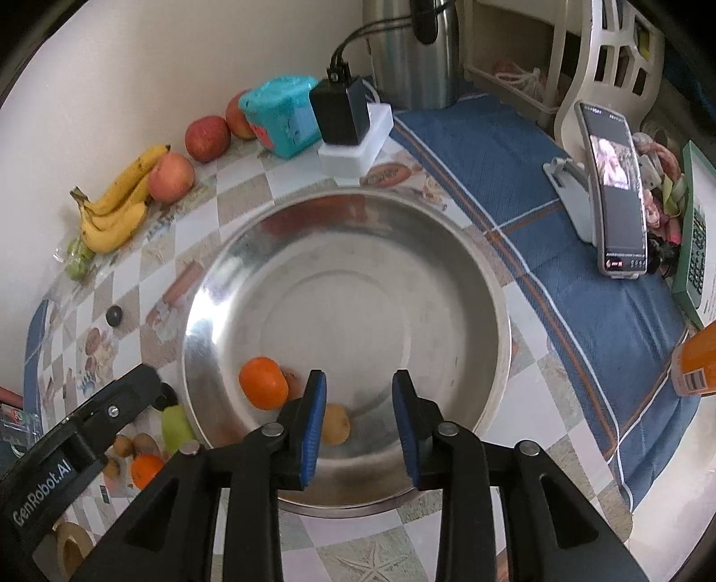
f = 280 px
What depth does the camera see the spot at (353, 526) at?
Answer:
143 mm
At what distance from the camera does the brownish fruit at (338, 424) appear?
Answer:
160 mm
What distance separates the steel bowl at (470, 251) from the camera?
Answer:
167 mm
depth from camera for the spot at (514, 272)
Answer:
190 mm
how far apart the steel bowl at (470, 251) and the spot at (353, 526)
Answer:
201 mm
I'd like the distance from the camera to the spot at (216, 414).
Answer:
171 mm
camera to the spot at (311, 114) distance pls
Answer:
252 mm
